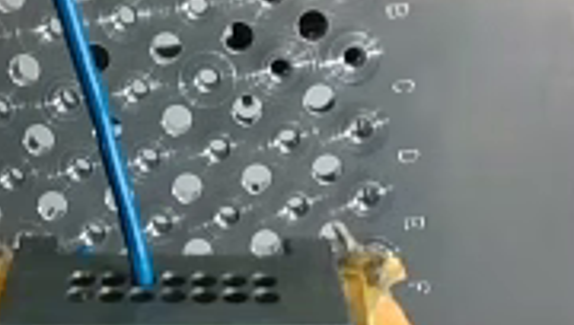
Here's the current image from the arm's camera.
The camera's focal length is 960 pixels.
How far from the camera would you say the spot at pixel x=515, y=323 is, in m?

I'd say 0.311 meters.

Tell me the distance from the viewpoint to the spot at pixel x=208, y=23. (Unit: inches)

Roughly 11.1 inches from the viewpoint.

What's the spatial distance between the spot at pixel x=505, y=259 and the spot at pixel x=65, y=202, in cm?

It comes to 13.6 centimeters.

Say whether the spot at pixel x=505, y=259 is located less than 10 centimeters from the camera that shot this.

nope

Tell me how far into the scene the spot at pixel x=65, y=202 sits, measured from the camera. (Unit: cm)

Around 28.2 centimeters.

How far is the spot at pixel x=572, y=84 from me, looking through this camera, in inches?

Roughly 11.5 inches.

